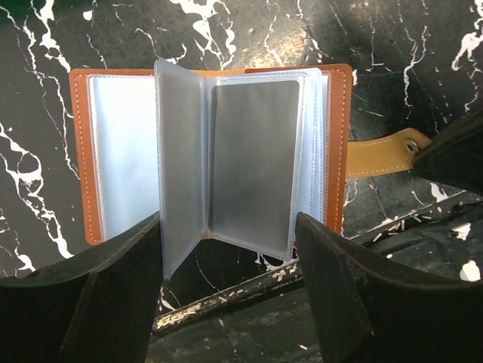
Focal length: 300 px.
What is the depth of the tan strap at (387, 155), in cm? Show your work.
Real size ≈ 2.1 cm
Opposite edges: (383, 137), (391, 172)
Apparent size = √((391 - 383)² + (172 - 137)²) = 36 px
Distance from the camera = focal length · real size / apparent size = 300 · 2.1 / 36 = 17.5 cm
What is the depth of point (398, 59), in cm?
16.6
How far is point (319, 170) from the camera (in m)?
0.15
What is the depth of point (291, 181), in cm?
14.6
